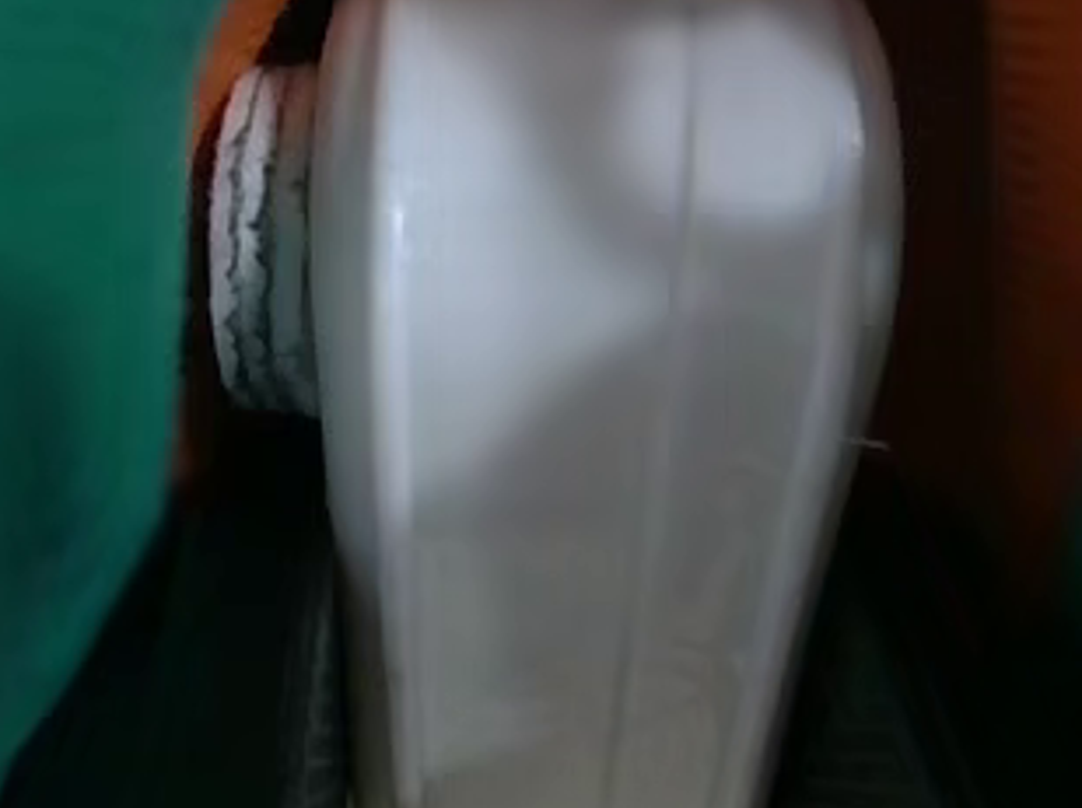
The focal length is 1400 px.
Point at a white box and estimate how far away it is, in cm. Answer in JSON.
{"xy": [586, 491], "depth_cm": 6.6}
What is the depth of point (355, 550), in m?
0.069
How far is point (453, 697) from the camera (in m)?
0.072
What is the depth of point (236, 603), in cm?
6.7
